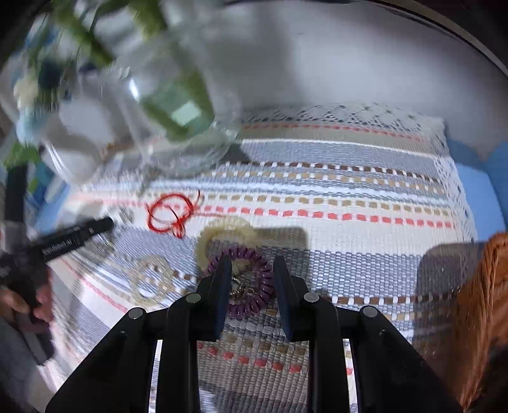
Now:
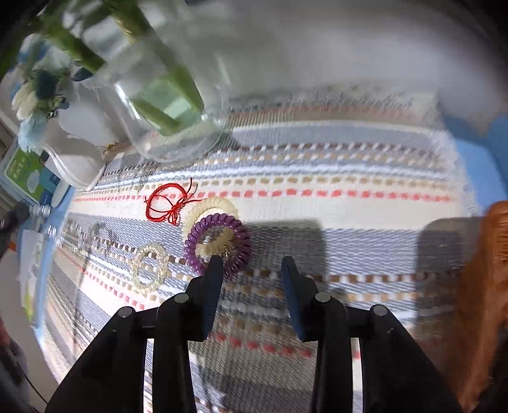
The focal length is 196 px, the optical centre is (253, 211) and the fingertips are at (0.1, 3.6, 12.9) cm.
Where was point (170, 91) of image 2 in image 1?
[180, 94]
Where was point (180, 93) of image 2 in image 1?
[191, 98]
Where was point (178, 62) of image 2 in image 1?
[194, 65]
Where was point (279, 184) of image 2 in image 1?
[291, 203]
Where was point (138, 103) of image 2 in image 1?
[146, 104]
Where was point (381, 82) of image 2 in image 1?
[390, 105]
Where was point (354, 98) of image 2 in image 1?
[366, 119]
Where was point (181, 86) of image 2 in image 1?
[192, 91]
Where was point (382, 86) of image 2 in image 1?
[392, 109]
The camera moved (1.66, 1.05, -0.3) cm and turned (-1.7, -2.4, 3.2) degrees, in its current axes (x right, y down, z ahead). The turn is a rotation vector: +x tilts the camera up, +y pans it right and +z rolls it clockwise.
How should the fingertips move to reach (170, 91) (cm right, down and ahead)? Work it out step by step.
In image 1: (180, 94)
Lens distortion: too large to triangulate
Depth: about 15.3 cm
Right of the camera: about -8.1 cm
Down from the camera: about -11.8 cm
From the fingertips = (right, down, depth) - fingertips = (-8.1, -11.8, 15.3) - (0.1, 3.6, 12.9) = (-8.2, -15.4, 2.4) cm
Between the fingers? no
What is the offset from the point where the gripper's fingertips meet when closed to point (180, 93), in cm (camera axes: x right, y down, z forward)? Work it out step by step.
In image 1: (191, 98)
Lens distortion: too large to triangulate
Depth: about 16.4 cm
Right of the camera: about -7.4 cm
Down from the camera: about -12.1 cm
From the fingertips = (right, down, depth) - fingertips = (-7.4, -12.1, 16.4) - (0.1, 3.6, 12.9) = (-7.5, -15.7, 3.5) cm
Between the fingers? no
